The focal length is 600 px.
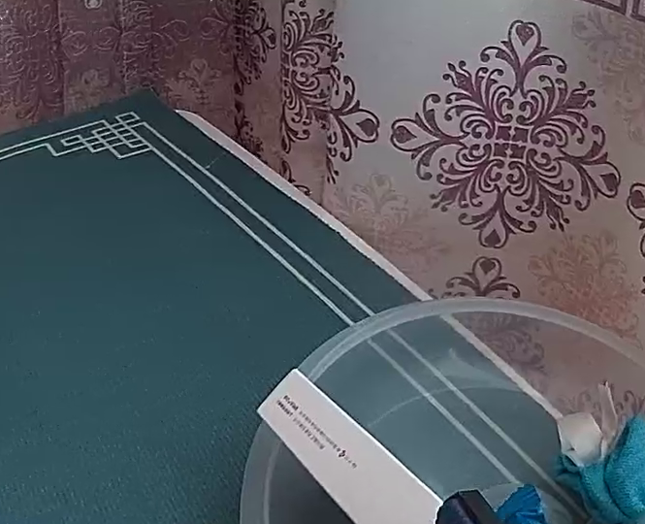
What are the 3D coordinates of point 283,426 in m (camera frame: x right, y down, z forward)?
(-0.012, 0.052, 0.183)

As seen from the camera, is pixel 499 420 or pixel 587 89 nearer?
pixel 499 420

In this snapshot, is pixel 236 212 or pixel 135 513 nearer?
pixel 135 513

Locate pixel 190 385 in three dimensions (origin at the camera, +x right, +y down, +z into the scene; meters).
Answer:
(-0.060, 0.057, 0.266)

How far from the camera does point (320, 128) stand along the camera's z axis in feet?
1.512

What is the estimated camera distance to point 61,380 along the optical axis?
0.256m

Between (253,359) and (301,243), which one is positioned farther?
(301,243)

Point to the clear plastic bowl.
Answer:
(483, 316)

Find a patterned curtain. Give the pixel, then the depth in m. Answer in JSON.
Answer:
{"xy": [549, 114], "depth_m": 0.333}

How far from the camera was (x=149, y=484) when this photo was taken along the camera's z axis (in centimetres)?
22.1

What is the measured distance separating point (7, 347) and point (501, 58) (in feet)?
1.008

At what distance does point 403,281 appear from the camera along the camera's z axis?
0.352 m

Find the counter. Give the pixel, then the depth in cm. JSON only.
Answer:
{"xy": [37, 347], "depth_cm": 27.0}

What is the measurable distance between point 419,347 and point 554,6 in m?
0.204

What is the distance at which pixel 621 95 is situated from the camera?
29.7cm

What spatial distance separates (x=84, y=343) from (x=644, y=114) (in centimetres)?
32.1

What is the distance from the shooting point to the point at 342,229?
0.384 metres

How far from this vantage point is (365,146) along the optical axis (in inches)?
13.93

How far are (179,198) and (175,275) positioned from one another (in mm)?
81

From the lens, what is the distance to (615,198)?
320mm
